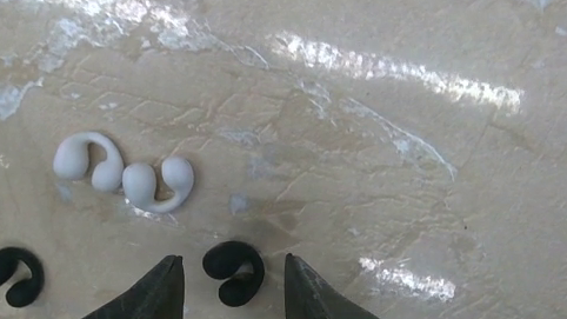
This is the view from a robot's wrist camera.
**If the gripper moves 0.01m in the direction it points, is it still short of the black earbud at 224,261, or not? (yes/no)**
Yes.

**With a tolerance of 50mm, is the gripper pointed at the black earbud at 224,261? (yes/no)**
Yes.

